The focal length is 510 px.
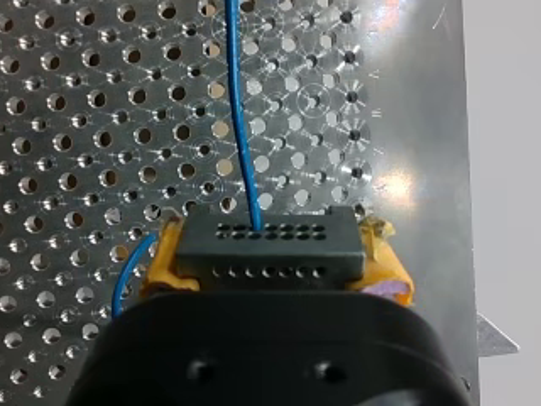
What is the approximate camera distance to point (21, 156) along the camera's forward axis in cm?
27.1

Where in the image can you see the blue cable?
(240, 127)

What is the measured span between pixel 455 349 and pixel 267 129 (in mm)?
168

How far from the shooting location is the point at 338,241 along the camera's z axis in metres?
0.118

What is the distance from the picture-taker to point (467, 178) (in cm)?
28.8

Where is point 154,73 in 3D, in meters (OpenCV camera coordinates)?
(-0.062, -0.069, 0.275)

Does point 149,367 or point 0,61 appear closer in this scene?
point 149,367

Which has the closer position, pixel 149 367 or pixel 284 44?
pixel 149 367

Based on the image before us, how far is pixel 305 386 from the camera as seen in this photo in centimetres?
7.1

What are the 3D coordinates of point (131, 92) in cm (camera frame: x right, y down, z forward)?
(-7.4, -5.9, 27.3)

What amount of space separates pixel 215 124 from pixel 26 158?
0.101 meters

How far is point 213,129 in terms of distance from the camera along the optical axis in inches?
10.90

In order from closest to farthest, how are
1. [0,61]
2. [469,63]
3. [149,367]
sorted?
[149,367] → [0,61] → [469,63]

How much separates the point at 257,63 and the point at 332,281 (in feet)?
0.602

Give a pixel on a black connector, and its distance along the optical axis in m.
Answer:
[266,242], 0.118 m

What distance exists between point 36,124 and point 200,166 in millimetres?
89

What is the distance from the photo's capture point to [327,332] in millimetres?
80

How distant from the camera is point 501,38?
0.291 metres

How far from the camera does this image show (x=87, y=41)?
268 mm
